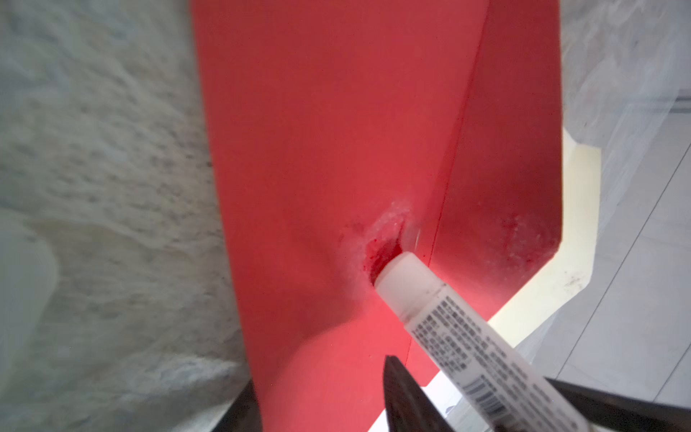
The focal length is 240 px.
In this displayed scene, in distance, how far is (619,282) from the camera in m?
0.52

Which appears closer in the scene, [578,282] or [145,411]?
[145,411]

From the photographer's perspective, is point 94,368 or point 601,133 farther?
point 601,133

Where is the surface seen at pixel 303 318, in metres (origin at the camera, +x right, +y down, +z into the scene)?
(-0.012, 0.032, 0.093)

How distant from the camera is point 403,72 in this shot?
0.08 metres

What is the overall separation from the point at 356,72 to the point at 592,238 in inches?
11.12

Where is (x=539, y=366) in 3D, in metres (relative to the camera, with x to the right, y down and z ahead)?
(0.510, 0.313, 0.594)

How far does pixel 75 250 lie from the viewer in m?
0.05

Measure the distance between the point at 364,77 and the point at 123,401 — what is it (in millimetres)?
110

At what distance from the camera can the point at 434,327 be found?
9.2 centimetres

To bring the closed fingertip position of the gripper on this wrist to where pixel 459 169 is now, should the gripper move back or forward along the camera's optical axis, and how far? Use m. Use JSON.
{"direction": "forward", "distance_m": 0.019}

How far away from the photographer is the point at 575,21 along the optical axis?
5.57 inches

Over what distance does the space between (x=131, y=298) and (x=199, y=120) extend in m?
0.04

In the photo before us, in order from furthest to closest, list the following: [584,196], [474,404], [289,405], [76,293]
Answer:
[584,196], [289,405], [474,404], [76,293]

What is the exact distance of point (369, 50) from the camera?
0.221 feet

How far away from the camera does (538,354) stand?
1.961 ft

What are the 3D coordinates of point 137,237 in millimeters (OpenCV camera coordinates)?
(-46, 2, 57)

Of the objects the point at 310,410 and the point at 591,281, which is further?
the point at 591,281

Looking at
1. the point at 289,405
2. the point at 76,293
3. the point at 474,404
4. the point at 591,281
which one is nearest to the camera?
the point at 76,293

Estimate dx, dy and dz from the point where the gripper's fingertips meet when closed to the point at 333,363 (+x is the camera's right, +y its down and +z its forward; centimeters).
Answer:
(0.1, 0.7, 1.8)

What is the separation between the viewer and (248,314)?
80 millimetres

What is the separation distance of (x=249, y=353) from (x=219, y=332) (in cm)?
1.4

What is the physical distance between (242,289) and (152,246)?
0.03 m

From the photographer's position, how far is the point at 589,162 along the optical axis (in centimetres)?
21.3

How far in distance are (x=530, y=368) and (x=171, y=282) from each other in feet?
0.38

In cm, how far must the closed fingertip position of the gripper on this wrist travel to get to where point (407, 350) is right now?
7.7

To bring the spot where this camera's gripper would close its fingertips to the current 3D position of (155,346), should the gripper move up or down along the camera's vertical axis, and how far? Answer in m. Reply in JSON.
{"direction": "up", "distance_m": 0.021}
